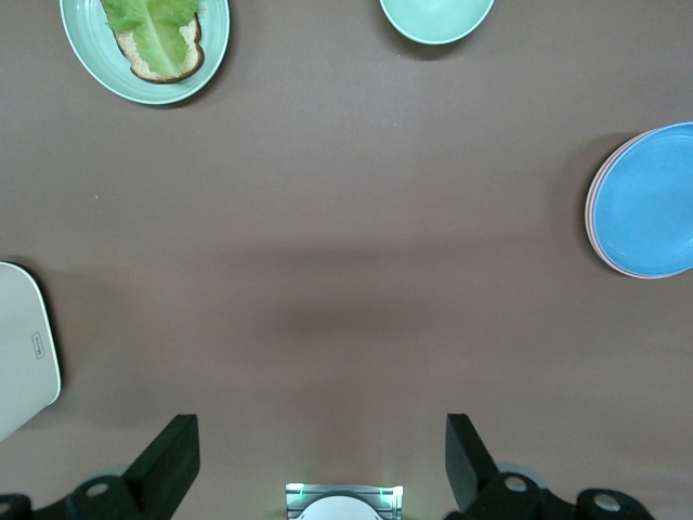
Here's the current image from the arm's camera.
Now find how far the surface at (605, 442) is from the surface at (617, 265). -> 29.9 cm
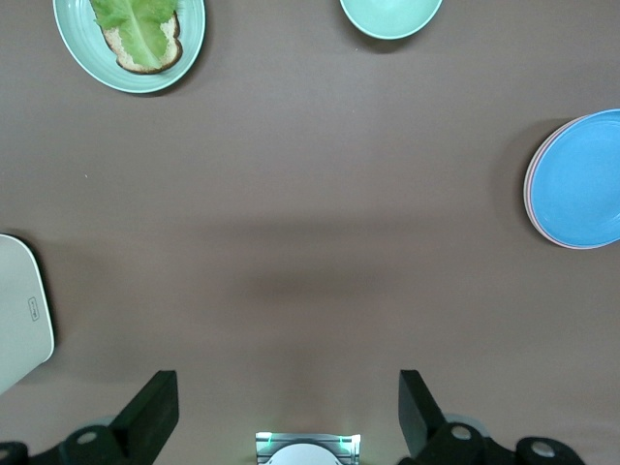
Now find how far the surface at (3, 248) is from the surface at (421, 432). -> 66.0 cm
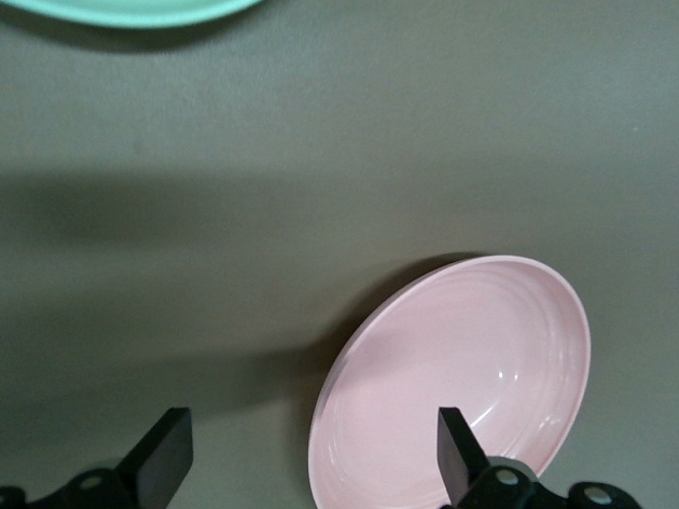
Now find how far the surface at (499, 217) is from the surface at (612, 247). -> 11.0 cm
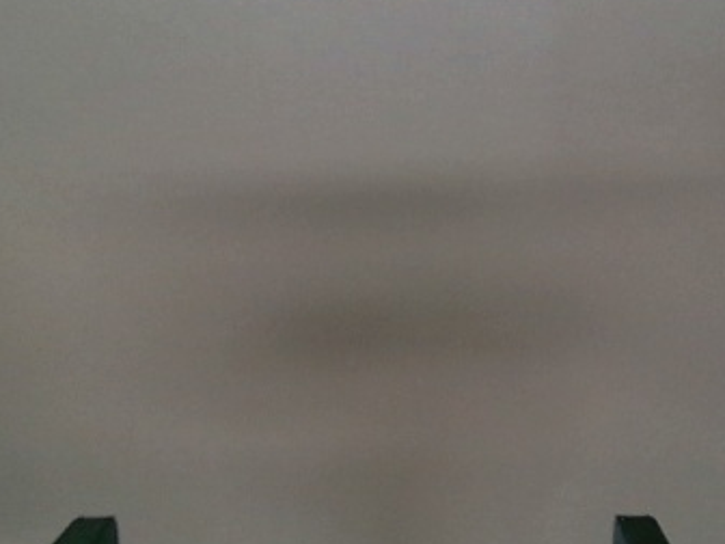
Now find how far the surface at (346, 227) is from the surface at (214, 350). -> 13.9 cm
